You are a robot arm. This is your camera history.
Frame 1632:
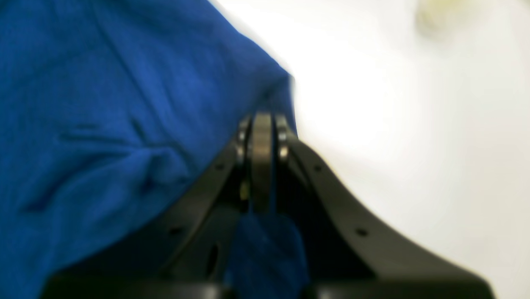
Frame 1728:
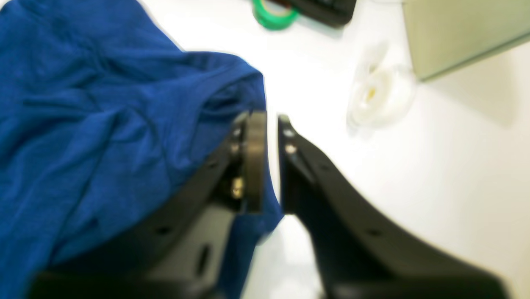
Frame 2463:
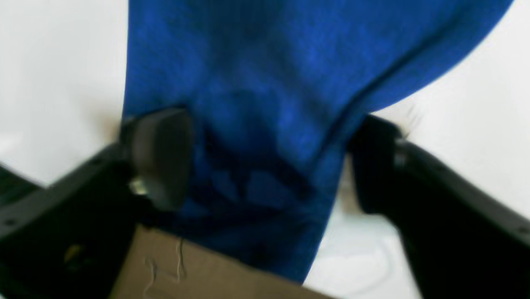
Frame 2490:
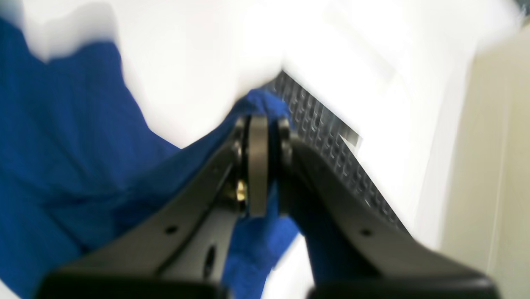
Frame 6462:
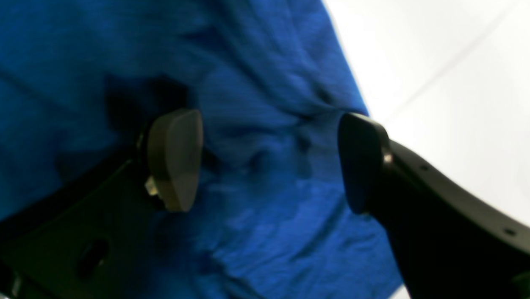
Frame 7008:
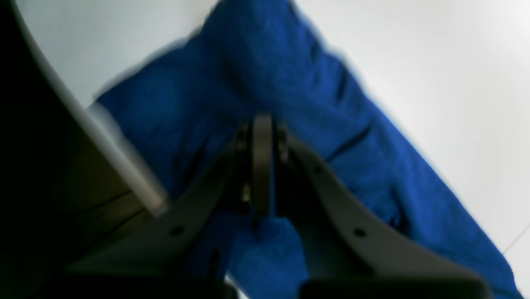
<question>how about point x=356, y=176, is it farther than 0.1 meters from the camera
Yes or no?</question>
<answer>yes</answer>
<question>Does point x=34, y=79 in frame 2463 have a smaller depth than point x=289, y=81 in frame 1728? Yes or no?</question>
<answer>yes</answer>
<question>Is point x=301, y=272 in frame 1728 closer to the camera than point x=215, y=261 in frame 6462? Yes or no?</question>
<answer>no</answer>
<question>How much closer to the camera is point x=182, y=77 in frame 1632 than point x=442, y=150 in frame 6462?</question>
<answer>0.04 meters</answer>
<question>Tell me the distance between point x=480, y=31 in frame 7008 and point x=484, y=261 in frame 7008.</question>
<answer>about 0.21 meters</answer>
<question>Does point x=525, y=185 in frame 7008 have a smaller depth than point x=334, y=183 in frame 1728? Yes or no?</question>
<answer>no</answer>
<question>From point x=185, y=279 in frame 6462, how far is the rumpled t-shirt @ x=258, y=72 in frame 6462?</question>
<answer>about 0.16 meters</answer>
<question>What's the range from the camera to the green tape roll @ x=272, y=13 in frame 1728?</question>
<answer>about 0.24 meters</answer>
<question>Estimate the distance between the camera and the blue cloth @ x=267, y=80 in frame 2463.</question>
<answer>about 0.08 meters</answer>
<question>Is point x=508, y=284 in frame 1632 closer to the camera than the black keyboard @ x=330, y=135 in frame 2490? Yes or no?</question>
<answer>yes</answer>
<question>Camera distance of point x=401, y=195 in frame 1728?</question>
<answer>about 0.27 meters</answer>
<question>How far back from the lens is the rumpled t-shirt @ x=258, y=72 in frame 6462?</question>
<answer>about 0.13 meters</answer>
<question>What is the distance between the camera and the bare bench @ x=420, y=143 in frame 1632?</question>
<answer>about 0.19 meters</answer>
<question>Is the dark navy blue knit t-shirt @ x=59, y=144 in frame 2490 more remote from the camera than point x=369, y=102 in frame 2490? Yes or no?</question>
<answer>no</answer>
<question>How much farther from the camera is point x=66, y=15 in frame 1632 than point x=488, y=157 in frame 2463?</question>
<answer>0.04 meters</answer>
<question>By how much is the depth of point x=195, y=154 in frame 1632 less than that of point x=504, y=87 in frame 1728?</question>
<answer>0.16 meters</answer>
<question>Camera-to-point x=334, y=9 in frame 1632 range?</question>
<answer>about 0.19 meters</answer>
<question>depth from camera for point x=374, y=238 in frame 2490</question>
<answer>about 0.05 meters</answer>
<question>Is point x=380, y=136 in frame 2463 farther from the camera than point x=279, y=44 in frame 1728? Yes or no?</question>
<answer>no</answer>
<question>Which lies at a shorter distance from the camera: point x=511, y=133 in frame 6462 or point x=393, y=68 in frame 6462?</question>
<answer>point x=393, y=68 in frame 6462</answer>
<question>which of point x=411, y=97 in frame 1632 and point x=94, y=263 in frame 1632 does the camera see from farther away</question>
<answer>point x=411, y=97 in frame 1632</answer>
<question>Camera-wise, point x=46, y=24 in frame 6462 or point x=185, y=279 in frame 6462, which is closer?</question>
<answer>point x=46, y=24 in frame 6462</answer>
